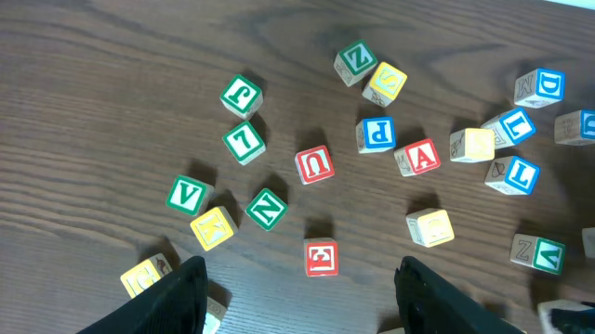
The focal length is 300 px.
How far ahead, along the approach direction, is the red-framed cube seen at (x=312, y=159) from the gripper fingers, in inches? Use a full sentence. Depth-wise, along the approach, the red-framed cube seen at (x=312, y=159) lies in front of the fingers by 7.5 inches.
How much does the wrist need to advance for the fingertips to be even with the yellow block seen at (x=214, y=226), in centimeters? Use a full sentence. The fingertips would come level with the yellow block seen at (x=214, y=226) after a forward move of 15.2 centimeters.
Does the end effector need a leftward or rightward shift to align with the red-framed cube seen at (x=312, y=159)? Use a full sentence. Compared with the jaws, the red-framed cube seen at (x=312, y=159) is off to the right.
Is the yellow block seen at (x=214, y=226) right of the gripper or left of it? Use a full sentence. Horizontally, the yellow block seen at (x=214, y=226) is offset from the gripper to the left.
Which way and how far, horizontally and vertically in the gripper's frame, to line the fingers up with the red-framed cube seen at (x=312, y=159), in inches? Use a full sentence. To center the red-framed cube seen at (x=312, y=159) on the tool axis, the gripper moves 0.5 inches right and 1.8 inches down.
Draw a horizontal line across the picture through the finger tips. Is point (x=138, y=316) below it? Yes.
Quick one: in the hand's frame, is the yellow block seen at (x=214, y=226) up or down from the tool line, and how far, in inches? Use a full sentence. In gripper coordinates, the vertical correction needed to align with the yellow block seen at (x=214, y=226) is 3.8 inches down.
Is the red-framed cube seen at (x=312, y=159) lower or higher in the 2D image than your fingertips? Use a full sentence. The red-framed cube seen at (x=312, y=159) is higher in the 2D image.
